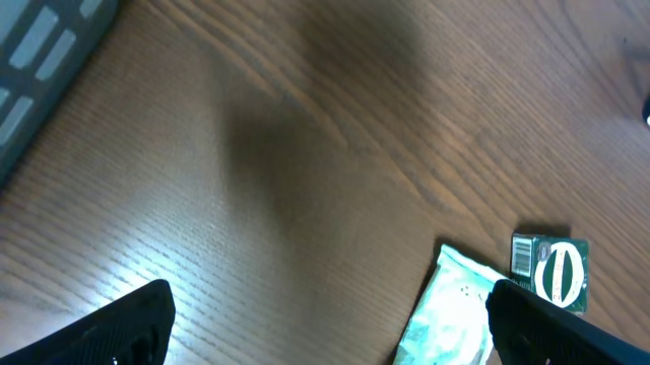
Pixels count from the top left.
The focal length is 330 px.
measured distance the surface at [287, 327] to the surface at [283, 277] - 3.7 cm
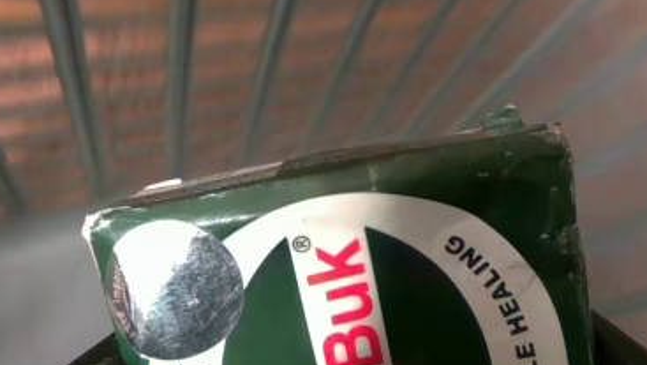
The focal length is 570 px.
measured distance the surface at [168, 129] to the surface at [434, 335] - 23.9 cm
